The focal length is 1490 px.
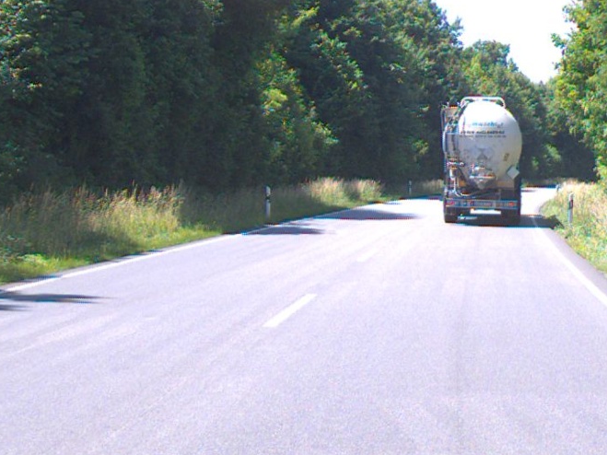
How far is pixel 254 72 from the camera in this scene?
58728mm

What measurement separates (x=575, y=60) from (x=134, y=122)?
80.1 ft

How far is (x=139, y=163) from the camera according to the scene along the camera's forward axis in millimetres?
45284

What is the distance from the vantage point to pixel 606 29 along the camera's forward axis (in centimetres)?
5659

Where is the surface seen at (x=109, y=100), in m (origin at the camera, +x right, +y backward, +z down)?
(-5.49, -43.41, -3.46)

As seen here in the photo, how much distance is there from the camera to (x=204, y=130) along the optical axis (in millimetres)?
53853

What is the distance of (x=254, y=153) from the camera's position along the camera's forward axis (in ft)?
204

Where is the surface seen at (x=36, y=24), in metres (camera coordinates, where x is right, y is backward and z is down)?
(-6.80, -39.23, -4.99)

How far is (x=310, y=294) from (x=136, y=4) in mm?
26351

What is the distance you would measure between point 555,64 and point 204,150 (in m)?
18.6

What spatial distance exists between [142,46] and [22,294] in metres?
28.5

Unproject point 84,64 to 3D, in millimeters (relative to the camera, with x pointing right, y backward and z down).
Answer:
(-6121, -42915, -4382)

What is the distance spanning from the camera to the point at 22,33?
37.4 metres

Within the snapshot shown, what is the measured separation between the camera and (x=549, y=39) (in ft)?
211

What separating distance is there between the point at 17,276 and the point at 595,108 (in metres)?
41.5

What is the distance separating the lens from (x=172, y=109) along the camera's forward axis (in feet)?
165

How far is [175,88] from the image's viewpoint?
167 feet
